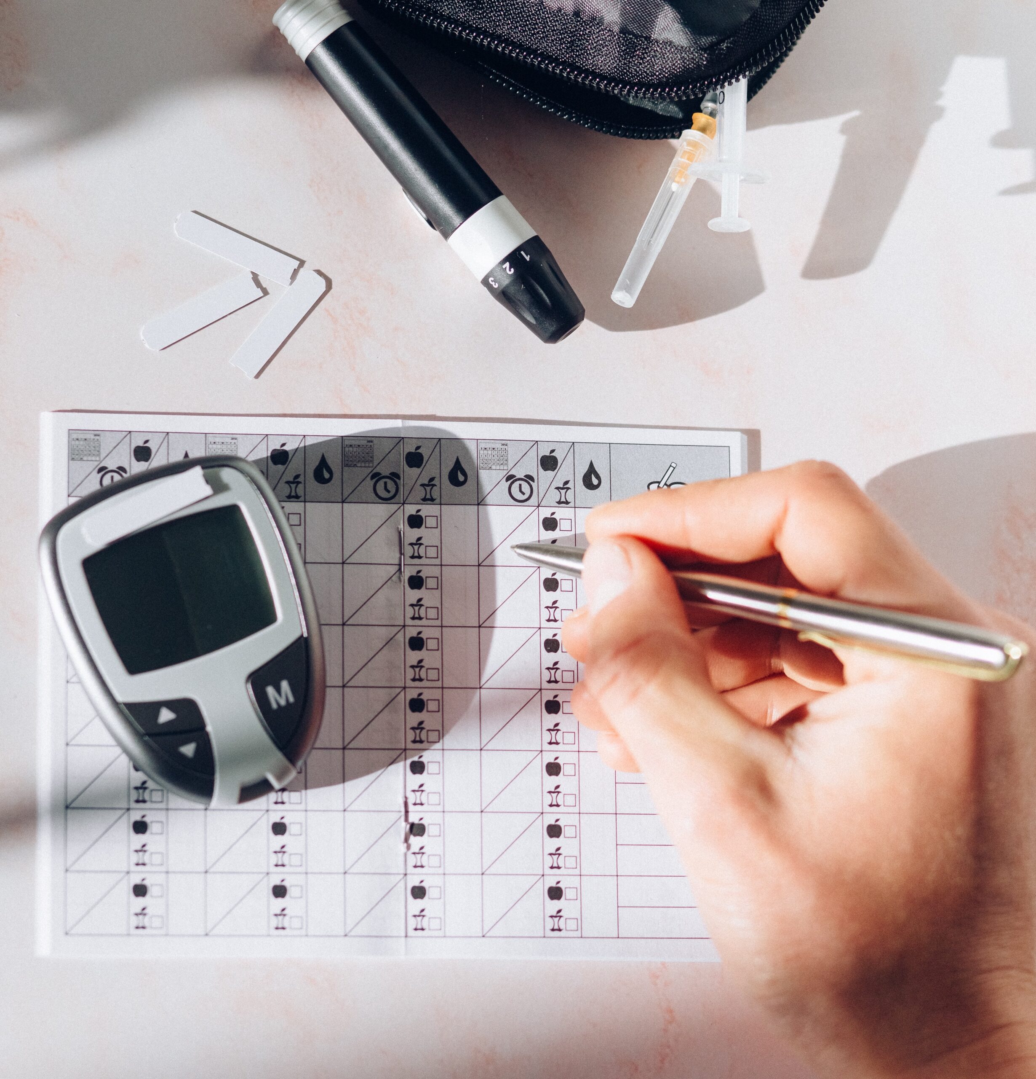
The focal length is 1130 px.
Query: Tell me the width of the blood glucose meter @ (192, 625) in the real world. Measure in inches. A rough figure will do. Tell me briefly.
Result: The real-world width of the blood glucose meter @ (192, 625) is close to 2 inches.
Query: What's the actual width across the diabetes tracking sheet @ (404, 715) (inches)? A rough figure will do. Tell me briefly.
Result: The diabetes tracking sheet @ (404, 715) is roughly 8 inches across.
Query: What distance separates the diabetes tracking sheet @ (404, 715) from the camera (inches)? A rough figure will do. Tell me briefly.
Result: The range from the camera to the diabetes tracking sheet @ (404, 715) is 11 inches.
Query: Find the distance between the plastic syringe @ (667, 203) and the camera. Measure in inches. A rough figure will do. Tell me briefly.
Result: The plastic syringe @ (667, 203) is at a depth of 12 inches.
